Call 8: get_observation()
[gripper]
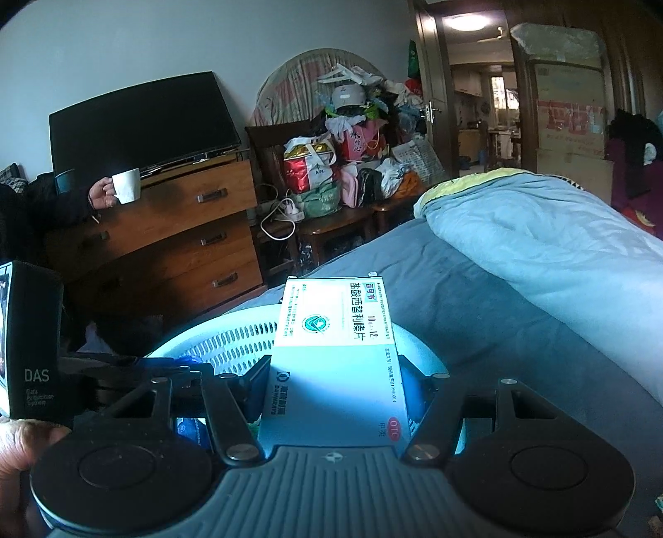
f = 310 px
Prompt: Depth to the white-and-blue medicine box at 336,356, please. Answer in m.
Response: Its depth is about 0.121 m.

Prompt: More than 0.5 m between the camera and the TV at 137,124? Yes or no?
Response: yes

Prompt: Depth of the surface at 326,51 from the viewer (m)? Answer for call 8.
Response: 1.516 m from the camera.

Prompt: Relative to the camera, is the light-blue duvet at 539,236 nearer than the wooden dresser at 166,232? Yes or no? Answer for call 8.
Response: yes

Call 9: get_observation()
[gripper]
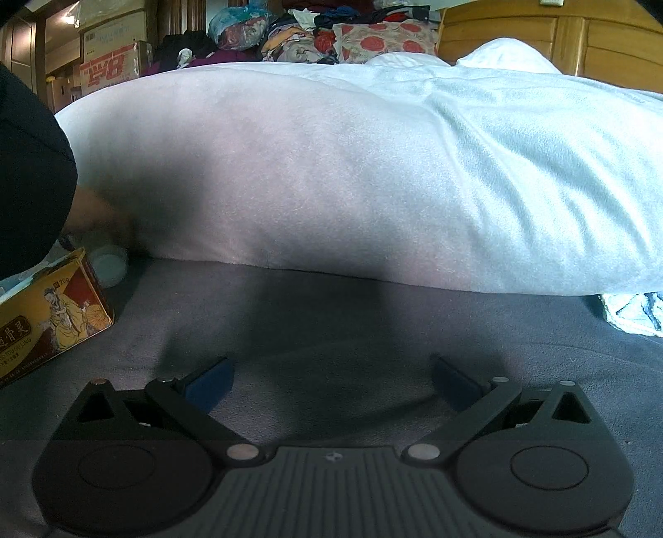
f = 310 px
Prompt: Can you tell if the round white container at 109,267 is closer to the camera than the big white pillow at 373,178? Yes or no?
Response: no

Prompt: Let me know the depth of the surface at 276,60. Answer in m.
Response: The camera is 1.121 m from the surface at 276,60.

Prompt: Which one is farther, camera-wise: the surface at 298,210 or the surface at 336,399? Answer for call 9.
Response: It would be the surface at 298,210.

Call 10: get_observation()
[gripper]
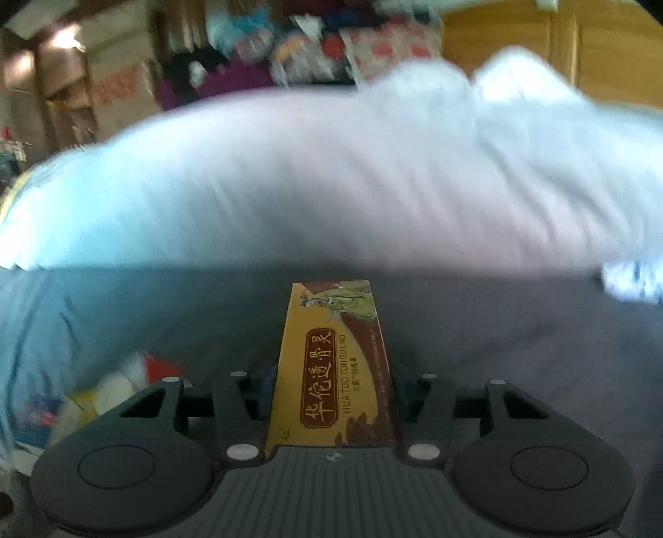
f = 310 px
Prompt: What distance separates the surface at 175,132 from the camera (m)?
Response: Roughly 0.333 m from the viewpoint.

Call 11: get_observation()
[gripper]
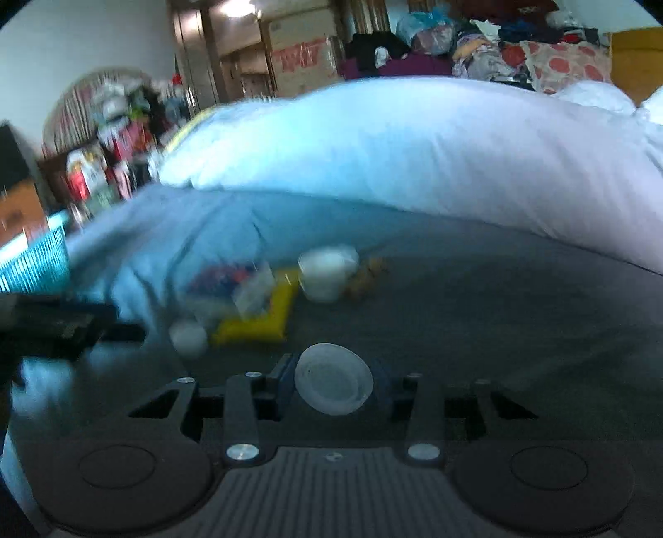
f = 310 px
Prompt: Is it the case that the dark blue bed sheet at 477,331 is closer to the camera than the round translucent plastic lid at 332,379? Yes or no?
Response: no

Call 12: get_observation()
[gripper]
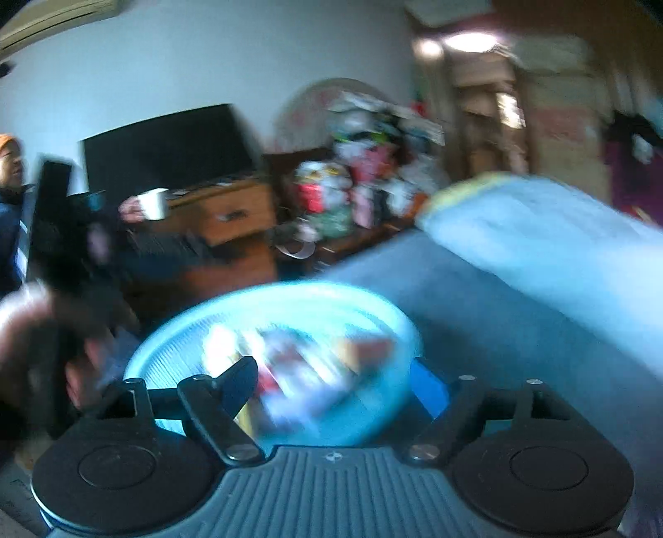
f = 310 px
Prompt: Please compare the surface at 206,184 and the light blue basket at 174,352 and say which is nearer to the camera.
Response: The light blue basket at 174,352 is closest.

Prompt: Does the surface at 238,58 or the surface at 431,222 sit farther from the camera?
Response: I think the surface at 238,58.

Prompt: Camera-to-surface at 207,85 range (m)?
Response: Roughly 1.346 m.

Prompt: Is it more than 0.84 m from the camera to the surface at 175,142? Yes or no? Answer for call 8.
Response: yes

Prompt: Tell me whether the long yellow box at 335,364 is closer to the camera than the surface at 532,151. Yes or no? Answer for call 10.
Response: yes

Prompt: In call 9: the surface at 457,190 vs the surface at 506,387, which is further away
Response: Probably the surface at 457,190.

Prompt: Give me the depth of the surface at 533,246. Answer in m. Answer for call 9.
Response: It's roughly 0.179 m from the lens.

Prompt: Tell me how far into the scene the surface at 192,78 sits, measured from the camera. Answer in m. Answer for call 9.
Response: It's 0.217 m away.

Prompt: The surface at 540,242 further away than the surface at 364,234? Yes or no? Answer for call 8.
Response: no

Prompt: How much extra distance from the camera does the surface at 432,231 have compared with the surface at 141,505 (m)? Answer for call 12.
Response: That's about 0.925 m.

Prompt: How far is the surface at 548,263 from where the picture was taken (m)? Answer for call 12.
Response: Somewhere near 0.483 m.

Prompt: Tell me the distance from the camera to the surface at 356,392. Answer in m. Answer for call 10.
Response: Its depth is about 0.106 m.

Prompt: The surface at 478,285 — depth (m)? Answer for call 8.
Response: The camera is 0.585 m from the surface at 478,285.

